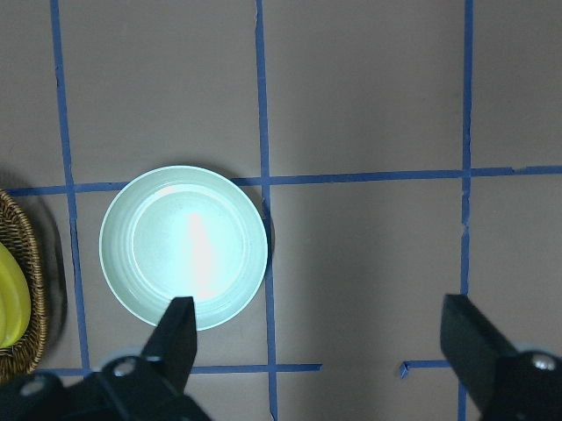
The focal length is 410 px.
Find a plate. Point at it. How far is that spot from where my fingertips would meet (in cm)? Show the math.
Where the fingertips would meet: pixel (317, 308), depth ≈ 15.9 cm
Plate: pixel (183, 247), depth ≈ 49.9 cm
Ahead = object depth − fingertip depth = 49.9 − 15.9 = 34.0 cm
Right of the fingertips ≈ -13.9 cm
Down from the fingertips ≈ 0.9 cm
Total distance = √(ahead² + right² + down²) = √(34.0² + (-13.9)² + 0.9²) = 36.7 cm
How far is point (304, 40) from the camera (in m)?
0.474
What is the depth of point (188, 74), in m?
0.481
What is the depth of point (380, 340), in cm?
51.3
